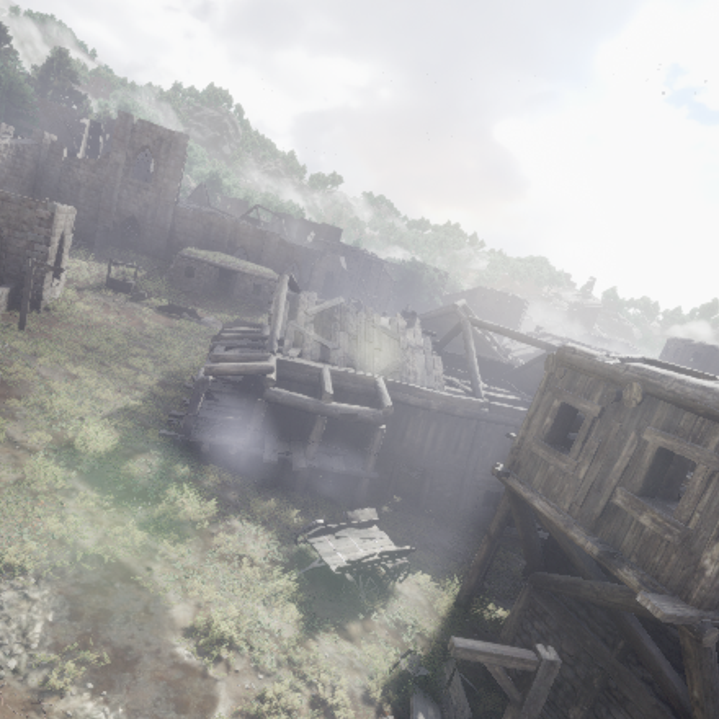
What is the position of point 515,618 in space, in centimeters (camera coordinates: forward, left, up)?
(1322, -389, -656)

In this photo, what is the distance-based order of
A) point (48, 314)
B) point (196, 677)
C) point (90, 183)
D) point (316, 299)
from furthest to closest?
point (90, 183), point (48, 314), point (316, 299), point (196, 677)

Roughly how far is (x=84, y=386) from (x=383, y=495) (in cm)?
1300

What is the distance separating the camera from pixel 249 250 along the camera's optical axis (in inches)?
1964

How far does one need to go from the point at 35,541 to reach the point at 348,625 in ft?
26.5

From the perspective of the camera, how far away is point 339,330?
2334 centimetres

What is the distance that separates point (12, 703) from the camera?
8020 mm

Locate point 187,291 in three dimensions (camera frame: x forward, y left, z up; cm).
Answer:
(4069, 1373, 528)

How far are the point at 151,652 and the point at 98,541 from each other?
143 inches

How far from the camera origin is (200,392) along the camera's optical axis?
708 inches

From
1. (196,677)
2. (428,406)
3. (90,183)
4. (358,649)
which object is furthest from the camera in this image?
(90,183)

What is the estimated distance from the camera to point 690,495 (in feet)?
26.6

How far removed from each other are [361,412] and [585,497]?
10.3 m

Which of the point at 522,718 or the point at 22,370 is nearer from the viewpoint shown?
the point at 522,718

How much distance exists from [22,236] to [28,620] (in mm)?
22749

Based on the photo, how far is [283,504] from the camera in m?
17.5

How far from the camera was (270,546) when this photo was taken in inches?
579

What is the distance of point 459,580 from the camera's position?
18.0 m

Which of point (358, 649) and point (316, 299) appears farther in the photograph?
point (316, 299)

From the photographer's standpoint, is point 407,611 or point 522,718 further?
point 407,611

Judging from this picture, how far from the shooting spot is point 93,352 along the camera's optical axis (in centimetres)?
2437

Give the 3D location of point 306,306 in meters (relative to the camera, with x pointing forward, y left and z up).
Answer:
(23.96, 2.50, 2.37)

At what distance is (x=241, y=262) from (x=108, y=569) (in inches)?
1335
